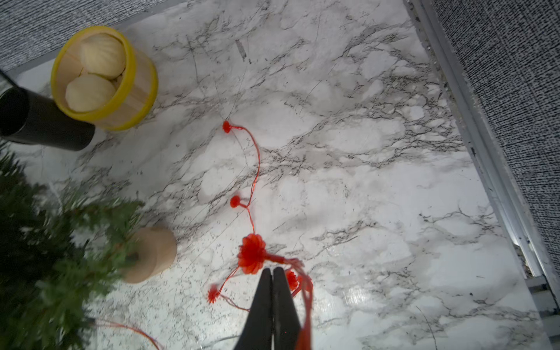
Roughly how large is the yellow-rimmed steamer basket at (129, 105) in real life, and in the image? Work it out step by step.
Physical size ≈ 15.3 cm
Opposite edges: (72, 118), (133, 47)
Size in pixels = √((133 − 72)² + (118 − 47)²) = 94 px
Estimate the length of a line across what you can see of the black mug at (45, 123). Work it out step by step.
Physical size ≈ 7.6 cm
Opposite edges: (42, 144), (49, 98)
Size in pixels = √((49 − 42)² + (144 − 98)²) = 47 px
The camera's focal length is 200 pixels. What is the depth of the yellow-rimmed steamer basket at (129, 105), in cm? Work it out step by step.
Depth = focal length × physical size / size in pixels = 200 × 15.3 / 94 = 32.6 cm
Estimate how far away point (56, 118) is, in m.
0.34
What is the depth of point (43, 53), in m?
0.44
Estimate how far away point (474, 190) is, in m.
0.29
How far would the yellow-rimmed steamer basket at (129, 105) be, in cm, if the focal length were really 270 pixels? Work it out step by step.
Depth = focal length × physical size / size in pixels = 270 × 15.3 / 94 = 43.9 cm
